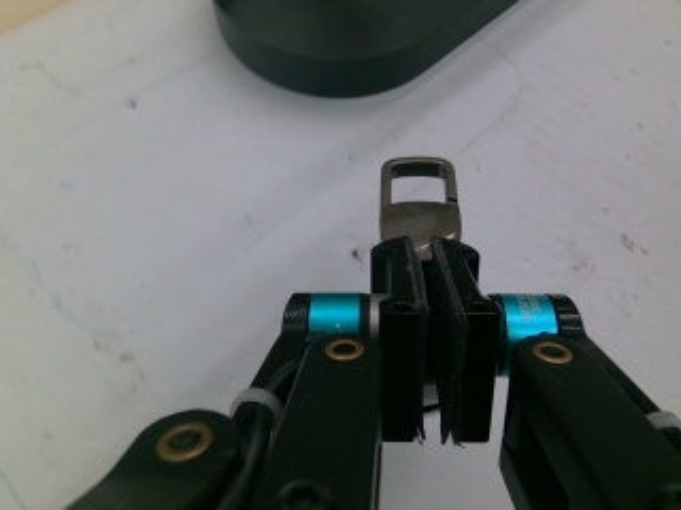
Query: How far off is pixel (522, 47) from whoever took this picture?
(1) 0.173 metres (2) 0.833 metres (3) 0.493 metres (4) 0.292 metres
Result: (4)
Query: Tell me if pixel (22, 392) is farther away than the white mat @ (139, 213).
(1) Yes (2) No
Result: (2)
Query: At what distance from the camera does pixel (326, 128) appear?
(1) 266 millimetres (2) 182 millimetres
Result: (1)
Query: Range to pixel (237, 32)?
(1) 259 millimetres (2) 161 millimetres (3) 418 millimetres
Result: (1)
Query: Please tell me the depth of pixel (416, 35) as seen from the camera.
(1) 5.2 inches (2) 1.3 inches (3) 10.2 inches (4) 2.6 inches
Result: (3)
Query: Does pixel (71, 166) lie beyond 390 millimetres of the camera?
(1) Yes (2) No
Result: (2)
